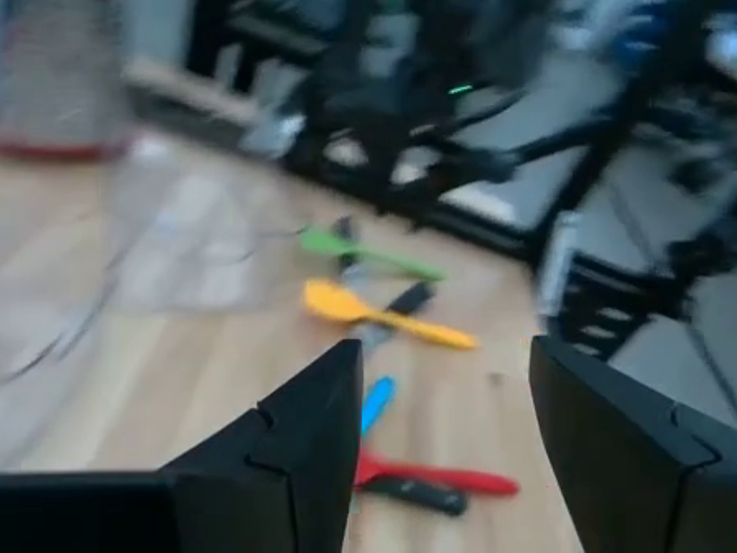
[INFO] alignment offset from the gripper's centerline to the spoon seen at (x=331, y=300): left by 2.9 inches, then down by 6.5 inches
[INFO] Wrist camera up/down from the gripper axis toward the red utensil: down
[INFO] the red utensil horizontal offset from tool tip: right by 2.9 inches
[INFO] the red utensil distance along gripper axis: 10.6 inches
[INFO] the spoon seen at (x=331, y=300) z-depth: 21.4 inches
